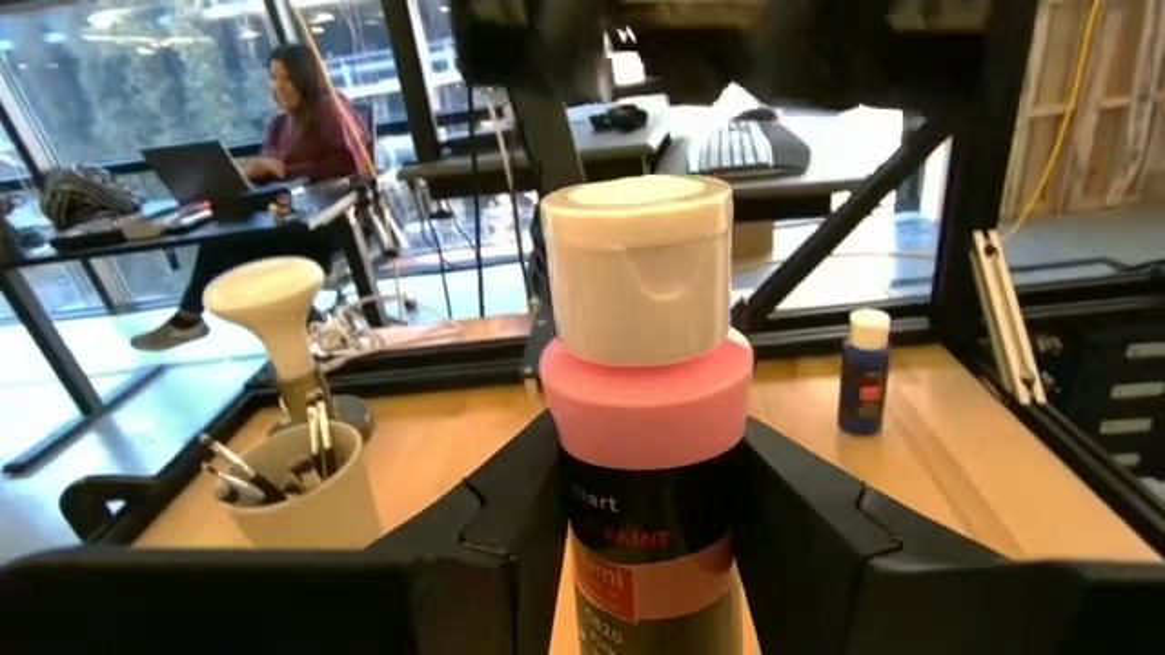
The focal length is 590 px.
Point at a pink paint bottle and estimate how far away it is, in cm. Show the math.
Position in the image: (645, 381)
Endpoints: (554, 415), (745, 415)
Span in the image = 745 - 554 = 191 px
Real span ≈ 2.7 cm
Depth = focal length × real span / span in the image = 590 × 2.7 / 191 = 8.3 cm
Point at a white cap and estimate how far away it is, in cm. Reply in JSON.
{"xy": [867, 319], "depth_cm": 43.2}
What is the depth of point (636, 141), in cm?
96.4
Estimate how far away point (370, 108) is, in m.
3.078
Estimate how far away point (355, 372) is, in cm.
65.4
